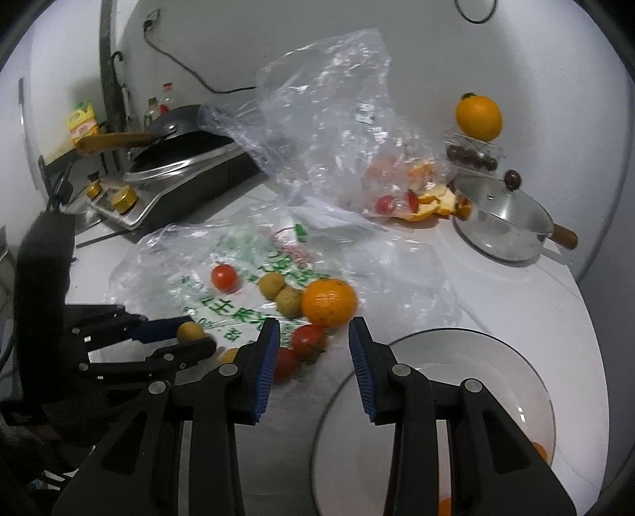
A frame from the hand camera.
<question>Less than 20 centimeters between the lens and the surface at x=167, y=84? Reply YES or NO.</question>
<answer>NO</answer>
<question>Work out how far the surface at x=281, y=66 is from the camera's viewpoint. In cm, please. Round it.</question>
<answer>22 centimeters</answer>
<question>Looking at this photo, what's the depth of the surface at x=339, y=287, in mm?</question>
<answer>186 millimeters</answer>
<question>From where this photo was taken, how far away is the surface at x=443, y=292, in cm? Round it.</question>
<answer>18 centimeters</answer>
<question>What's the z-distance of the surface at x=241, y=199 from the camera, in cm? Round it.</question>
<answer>40 centimeters</answer>
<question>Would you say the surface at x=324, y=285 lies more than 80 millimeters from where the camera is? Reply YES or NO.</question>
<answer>YES</answer>
